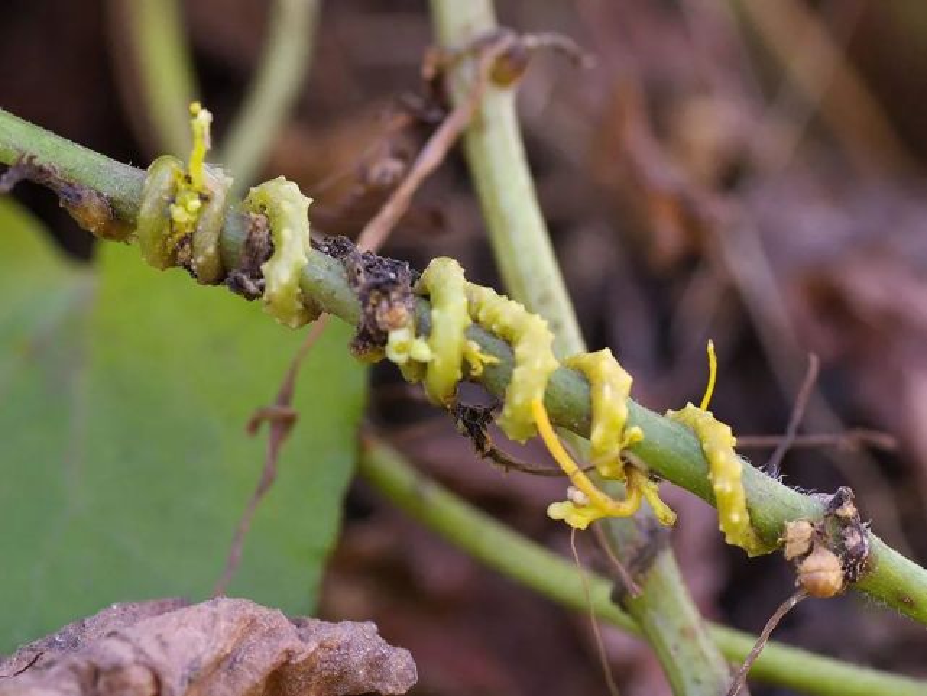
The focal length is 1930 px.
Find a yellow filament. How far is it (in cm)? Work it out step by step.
Location: (590, 489)
Opposite edges: (531, 411), (671, 523)
Apparent span = √((671 - 531)² + (523 - 411)²) = 179 px
True span ≈ 1.0 cm
Distance = focal length × true span / apparent span = 1930 × 1.0 / 179 = 10.8 cm
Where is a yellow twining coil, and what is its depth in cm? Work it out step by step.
Location: (528, 388)
Opposite edges: (418, 287), (673, 521)
Apparent span = √((673 - 418)² + (521 - 287)²) = 346 px
True span ≈ 1.9 cm
Distance = focal length × true span / apparent span = 1930 × 1.9 / 346 = 10.6 cm
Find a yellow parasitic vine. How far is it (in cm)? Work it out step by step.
Location: (444, 348)
Opposite edges: (149, 178), (765, 547)
Apparent span = √((765 - 149)² + (547 - 178)²) = 718 px
True span ≈ 4.0 cm
Distance = focal length × true span / apparent span = 1930 × 4.0 / 718 = 10.8 cm
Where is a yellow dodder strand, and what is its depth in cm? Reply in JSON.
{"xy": [525, 355], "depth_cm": 10.5}
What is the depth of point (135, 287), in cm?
15.8
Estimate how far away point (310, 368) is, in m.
0.15
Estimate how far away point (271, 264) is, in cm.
10.7
